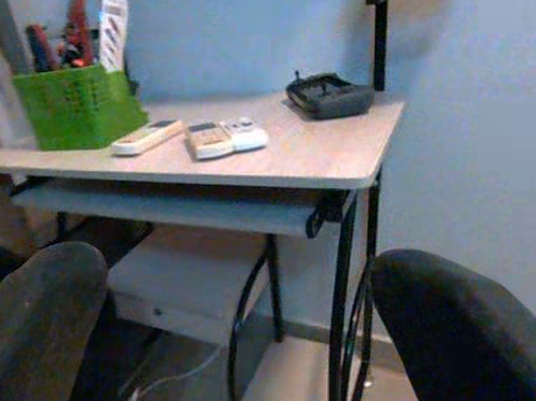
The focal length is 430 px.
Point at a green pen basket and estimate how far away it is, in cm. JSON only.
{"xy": [79, 109], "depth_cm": 63.9}
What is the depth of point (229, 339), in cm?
82.2
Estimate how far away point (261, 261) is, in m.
0.909
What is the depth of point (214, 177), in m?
0.498
